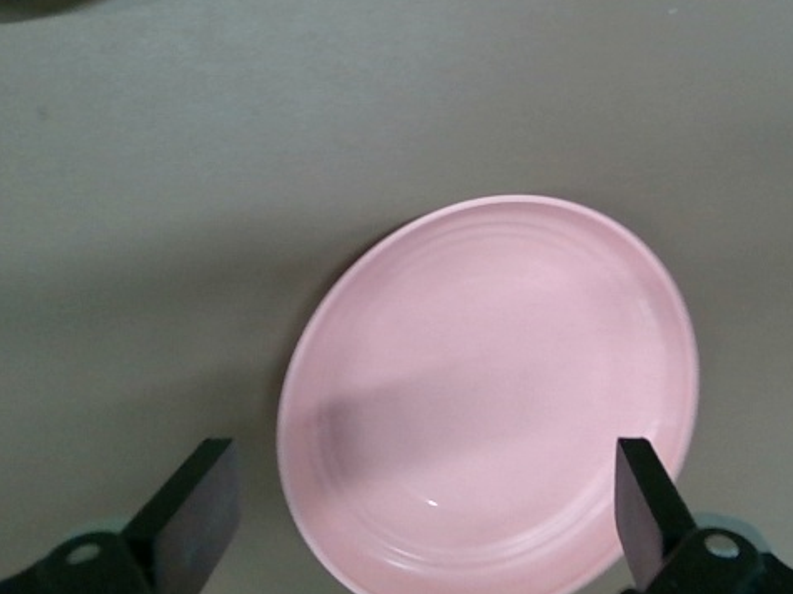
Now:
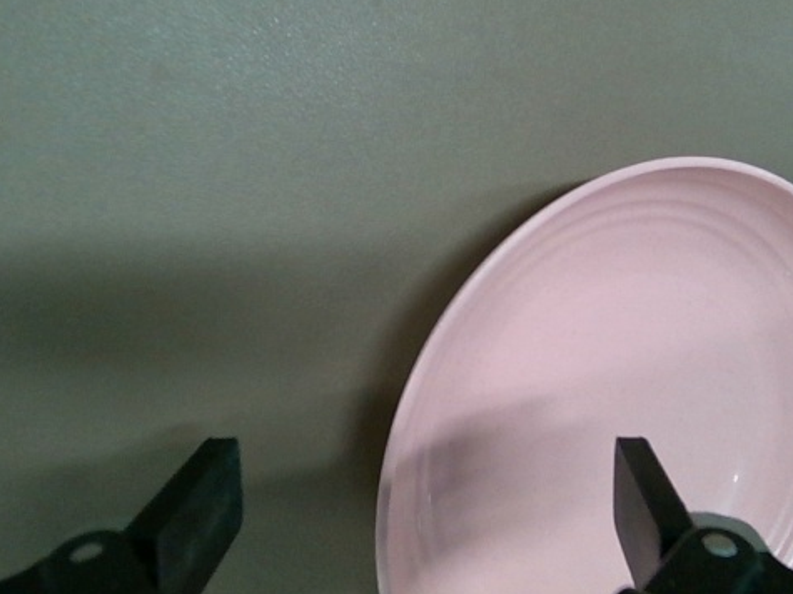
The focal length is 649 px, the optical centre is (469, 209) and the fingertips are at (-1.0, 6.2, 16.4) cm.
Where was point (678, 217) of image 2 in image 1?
[505, 233]
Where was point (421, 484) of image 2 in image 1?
[320, 434]
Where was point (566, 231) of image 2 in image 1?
[413, 251]
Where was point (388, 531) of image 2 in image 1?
[290, 468]
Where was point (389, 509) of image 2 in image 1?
[289, 453]
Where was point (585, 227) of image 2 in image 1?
[427, 248]
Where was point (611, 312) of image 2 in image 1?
[459, 305]
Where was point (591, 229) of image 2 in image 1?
[433, 248]
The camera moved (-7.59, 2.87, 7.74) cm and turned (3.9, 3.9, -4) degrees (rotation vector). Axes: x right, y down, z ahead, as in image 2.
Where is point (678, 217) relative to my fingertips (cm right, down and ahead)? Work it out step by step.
In image 1: (505, 233)
Lens distortion: small
Without the rotation = (505, 233) rotated by (-3.9, -3.9, 4) degrees = (458, 278)
Parallax in x = 458 - 678 = -220 px
Pixels from centre = 458 - 469 = -11 px
Depth = (focal length * move right - pixels from centre * move ahead) / parallax = (649 * (-7.59) - (-11) * 7.74) / (-220) = (-4925.91 - (-85.14)) / (-220) = -4840.77 / (-220) = 22.0 cm
Right of the camera = (x - centre x) * depth / focal length = (678 - 469) * 22.0 / 649 = 7.1 cm
Down from the camera = (y - centre y) * depth / focal length = (217 - 209) * 22.0 / 649 = 0.3 cm
Offset = (right, down, depth) - fingertips = (7.1, 0.3, 22.0) - (-1.0, 6.2, 16.4) = (8.1, -5.9, 5.6) cm
If I closed now, would that point be between the fingertips? no
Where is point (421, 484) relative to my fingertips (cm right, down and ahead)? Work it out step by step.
In image 1: (320, 434)
Lens distortion: small
Without the rotation = (320, 434) rotated by (-3.9, -3.9, 4) degrees = (250, 477)
Parallax in x = 250 - 421 = -171 px
Pixels from centre = 250 - 469 = -219 px
Depth = (focal length * move right - pixels from centre * move ahead) / parallax = (649 * (-7.59) - (-219) * 7.74) / (-171) = (-4925.91 - (-1695.06)) / (-171) = -3230.85 / (-171) = 18.9 cm
Right of the camera = (x - centre x) * depth / focal length = (421 - 469) * 18.9 / 649 = -1.4 cm
Down from the camera = (y - centre y) * depth / focal length = (484 - 209) * 18.9 / 649 = 8.0 cm
Offset = (right, down, depth) - fingertips = (-1.4, 8.0, 18.9) - (-1.0, 6.2, 16.4) = (-0.4, 1.8, 2.5) cm
If I closed now, would that point be between the fingertips? no
